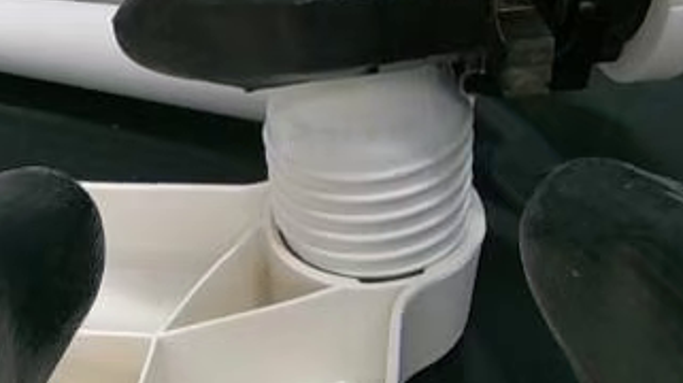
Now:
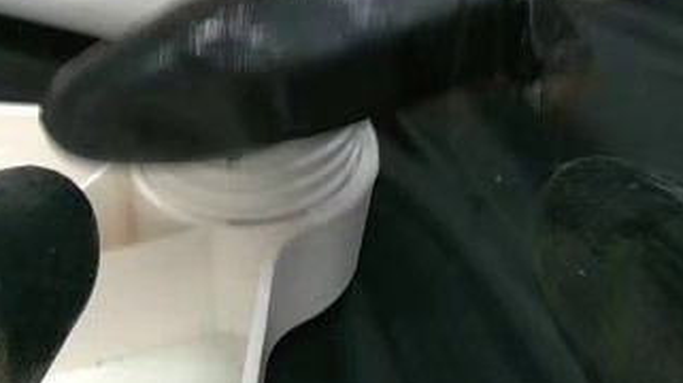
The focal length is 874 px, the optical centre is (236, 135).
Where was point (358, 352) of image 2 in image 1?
out of view
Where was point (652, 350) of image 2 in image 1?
on the gripper
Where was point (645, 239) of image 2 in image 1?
on the gripper
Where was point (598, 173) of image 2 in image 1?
on the gripper
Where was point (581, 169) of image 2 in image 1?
on the gripper
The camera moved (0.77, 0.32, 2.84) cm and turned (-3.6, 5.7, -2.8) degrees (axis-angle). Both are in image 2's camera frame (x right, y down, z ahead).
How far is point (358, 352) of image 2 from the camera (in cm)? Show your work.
Same point in image 1: out of view, so can't triangulate
Estimated depth ≈ 16.7 cm
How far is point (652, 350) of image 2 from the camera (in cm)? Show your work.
Same point in image 1: it moves with the camera, so can't triangulate
Estimated depth ≈ 7.5 cm
